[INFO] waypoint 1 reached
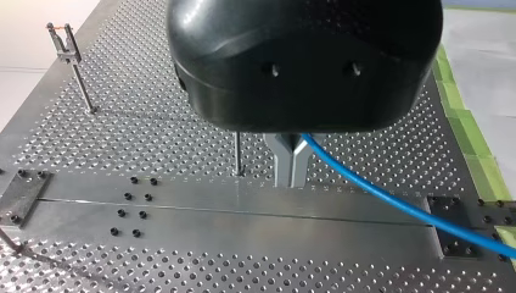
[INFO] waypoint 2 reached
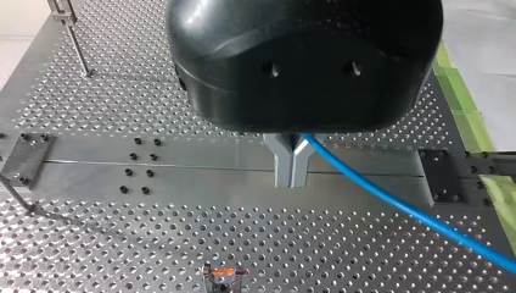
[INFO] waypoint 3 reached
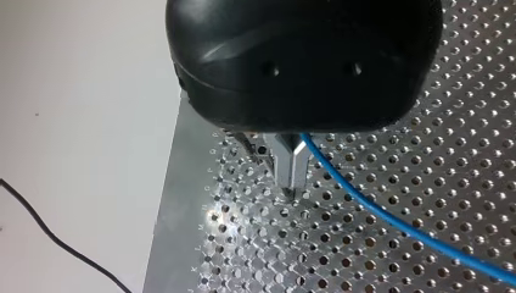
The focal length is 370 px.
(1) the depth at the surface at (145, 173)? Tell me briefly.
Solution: Roughly 415 mm from the viewpoint.
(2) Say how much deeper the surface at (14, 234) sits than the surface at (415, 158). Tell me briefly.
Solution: 67 mm.
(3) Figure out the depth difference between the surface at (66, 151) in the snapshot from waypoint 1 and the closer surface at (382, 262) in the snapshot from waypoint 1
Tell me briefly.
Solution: by 118 mm
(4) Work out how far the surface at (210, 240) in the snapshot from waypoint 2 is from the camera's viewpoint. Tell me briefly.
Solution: About 490 mm from the camera.
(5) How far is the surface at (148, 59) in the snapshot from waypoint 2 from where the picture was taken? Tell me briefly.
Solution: Depth: 710 mm.
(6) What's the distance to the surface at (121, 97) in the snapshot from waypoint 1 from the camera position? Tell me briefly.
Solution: 705 mm.
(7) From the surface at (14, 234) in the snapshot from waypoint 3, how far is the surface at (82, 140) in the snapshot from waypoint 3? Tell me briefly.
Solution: About 131 mm, straight-line.
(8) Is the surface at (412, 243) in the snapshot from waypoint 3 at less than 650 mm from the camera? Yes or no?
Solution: yes
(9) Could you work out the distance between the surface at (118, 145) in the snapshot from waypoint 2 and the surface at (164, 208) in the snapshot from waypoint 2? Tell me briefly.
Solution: About 142 mm.
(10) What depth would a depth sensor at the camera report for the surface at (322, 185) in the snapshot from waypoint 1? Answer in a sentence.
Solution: I'd say 578 mm.
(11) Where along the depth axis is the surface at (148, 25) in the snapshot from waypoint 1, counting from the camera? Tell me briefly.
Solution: 885 mm from the camera.
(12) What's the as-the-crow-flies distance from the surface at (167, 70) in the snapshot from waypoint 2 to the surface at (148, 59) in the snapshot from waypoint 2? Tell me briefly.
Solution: Around 51 mm, point to point.
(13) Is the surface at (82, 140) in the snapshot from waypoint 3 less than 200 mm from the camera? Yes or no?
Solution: no
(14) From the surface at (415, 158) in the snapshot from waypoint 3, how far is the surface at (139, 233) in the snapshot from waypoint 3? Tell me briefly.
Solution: roughly 290 mm
